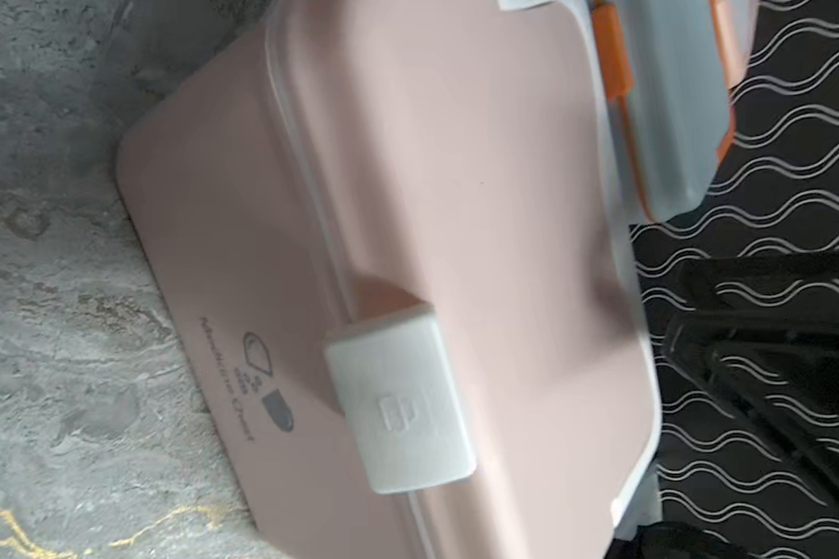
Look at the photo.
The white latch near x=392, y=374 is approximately 3.3 cm in width.
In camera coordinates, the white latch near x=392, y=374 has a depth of 15.0 cm.
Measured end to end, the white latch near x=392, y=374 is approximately 4.9 cm.
